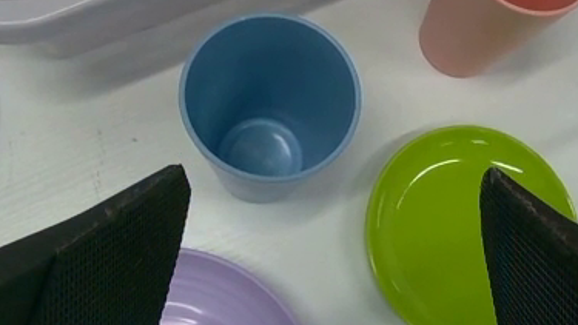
With the blue cup as the fixed target, is the green plate at column 424, row 219 moved down or up in the image?
=> up
Look at the blue cup: is the green plate at column 424, row 219 to its left or its right in the photo?
=> right
